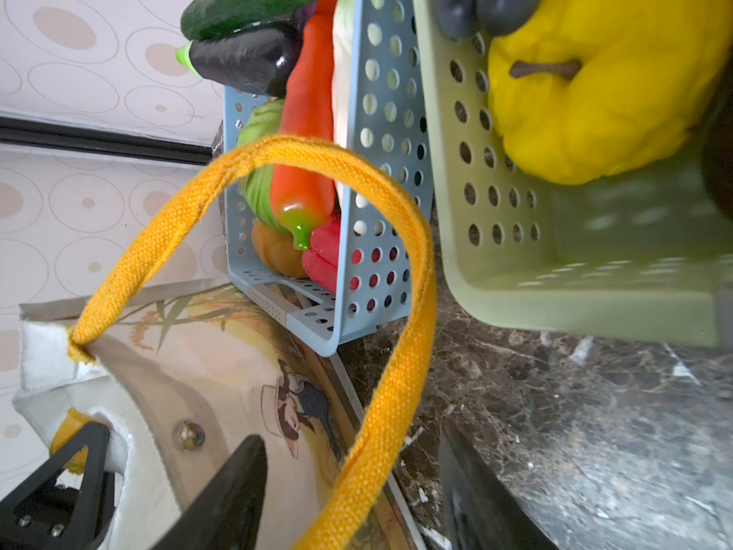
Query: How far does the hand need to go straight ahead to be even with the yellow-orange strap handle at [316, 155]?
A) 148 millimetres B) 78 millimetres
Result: B) 78 millimetres
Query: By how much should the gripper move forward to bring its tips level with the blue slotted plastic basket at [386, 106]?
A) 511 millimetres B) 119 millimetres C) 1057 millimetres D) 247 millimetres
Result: B) 119 millimetres
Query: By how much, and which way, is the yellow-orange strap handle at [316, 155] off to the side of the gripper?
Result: 15 millimetres to the left
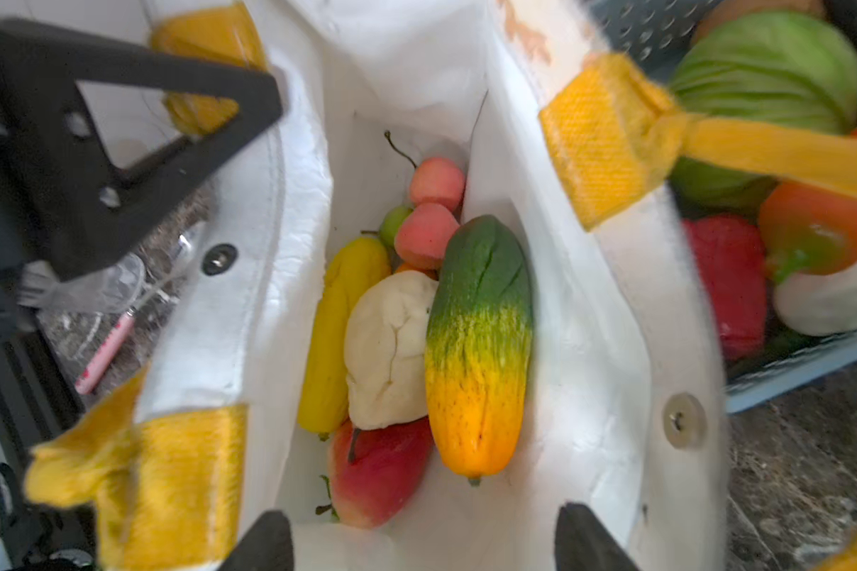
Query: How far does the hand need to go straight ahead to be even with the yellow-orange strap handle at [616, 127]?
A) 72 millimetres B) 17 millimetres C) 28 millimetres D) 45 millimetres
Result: A) 72 millimetres
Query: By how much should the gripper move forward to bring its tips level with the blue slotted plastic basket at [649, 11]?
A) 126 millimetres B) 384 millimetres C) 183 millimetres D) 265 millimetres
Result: D) 265 millimetres
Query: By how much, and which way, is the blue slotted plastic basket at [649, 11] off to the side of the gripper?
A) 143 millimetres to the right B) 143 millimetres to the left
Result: A) 143 millimetres to the right
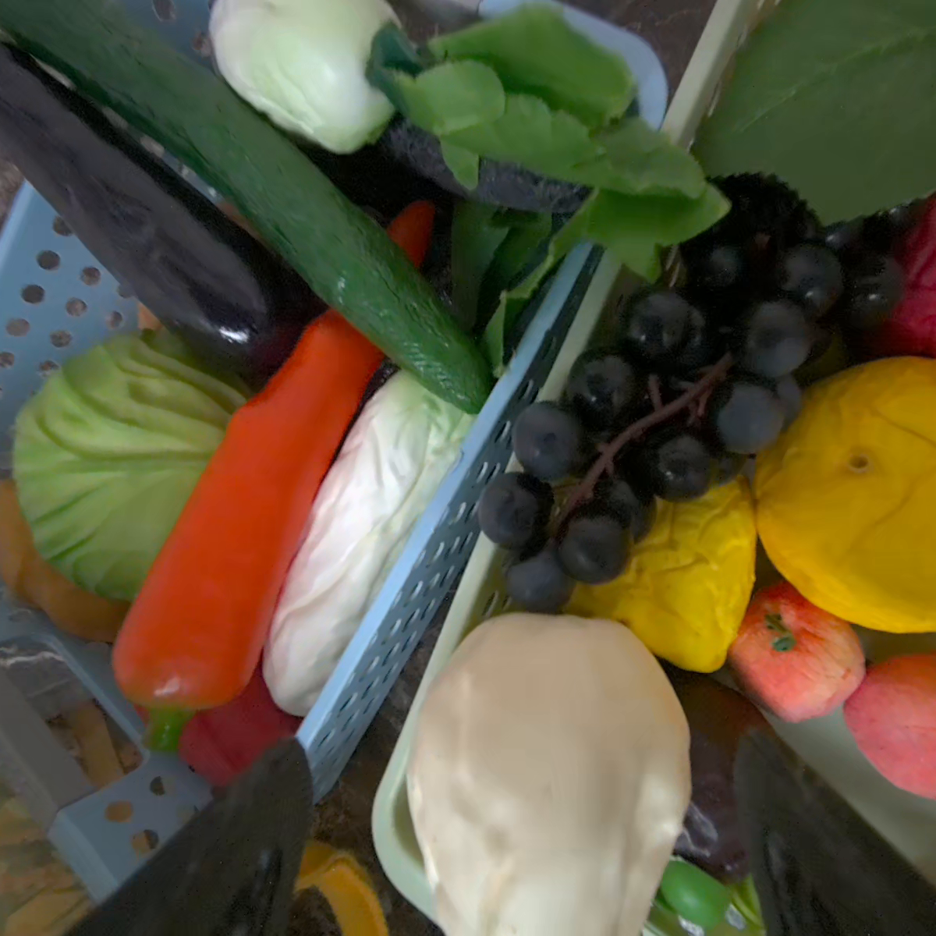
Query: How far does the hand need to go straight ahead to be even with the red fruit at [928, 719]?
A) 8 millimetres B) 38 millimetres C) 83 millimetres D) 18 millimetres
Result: B) 38 millimetres
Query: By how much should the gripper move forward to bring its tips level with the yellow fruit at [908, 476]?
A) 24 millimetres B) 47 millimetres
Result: B) 47 millimetres
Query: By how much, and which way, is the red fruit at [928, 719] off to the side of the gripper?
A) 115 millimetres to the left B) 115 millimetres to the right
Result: B) 115 millimetres to the right
